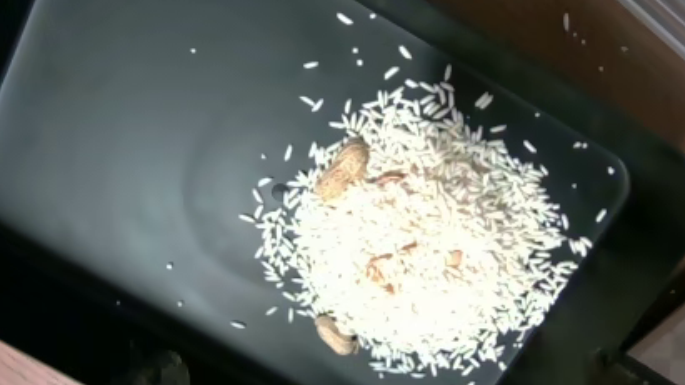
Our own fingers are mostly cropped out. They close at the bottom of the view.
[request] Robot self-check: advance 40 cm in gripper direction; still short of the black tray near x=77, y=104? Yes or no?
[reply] No
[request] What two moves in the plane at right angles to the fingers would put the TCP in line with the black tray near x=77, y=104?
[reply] 12.6 cm to the left; 0.5 cm up
